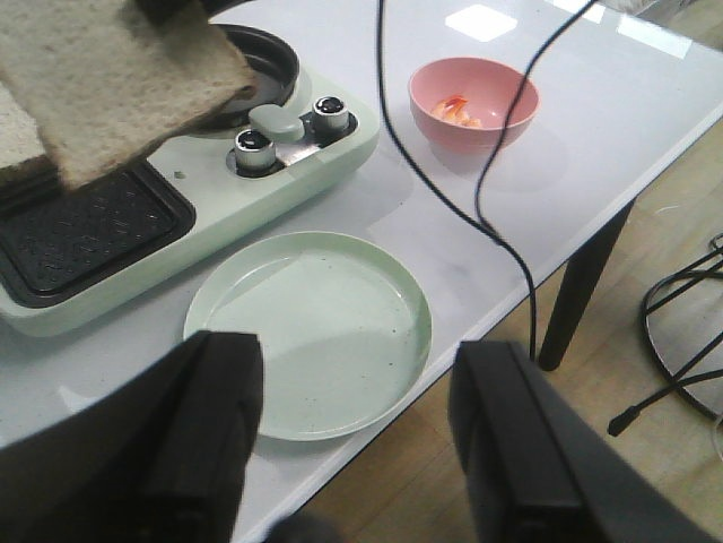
Operator: Is pixel (694, 351) nearer than 0.6 m to the camera or not? Reply YES or NO.
Robot: NO
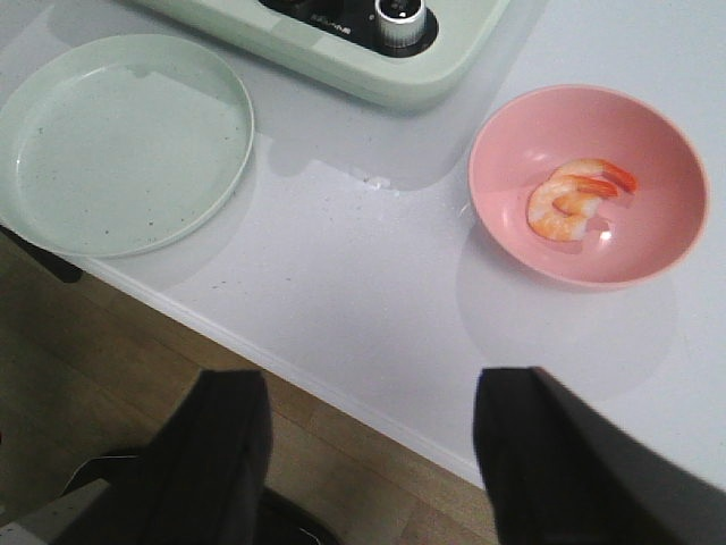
Operator: Is pixel (141, 33) nearer than 0.2 m to the camera or not? Reply YES or NO.
Robot: NO
